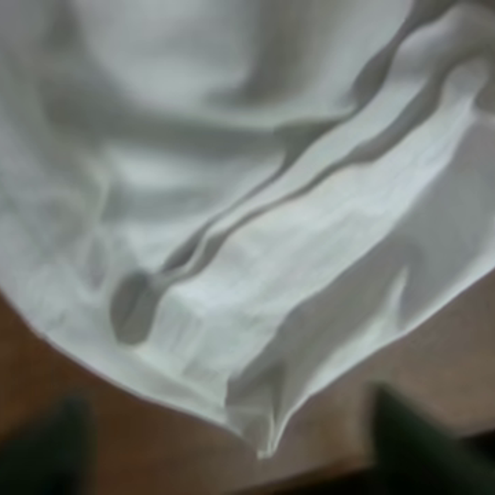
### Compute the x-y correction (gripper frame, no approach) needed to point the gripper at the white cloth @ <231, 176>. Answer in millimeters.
Right by 1 millimeter / up by 35 millimeters.

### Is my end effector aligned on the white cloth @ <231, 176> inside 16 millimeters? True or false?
False.

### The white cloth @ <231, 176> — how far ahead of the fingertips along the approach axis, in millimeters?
~51 millimeters.

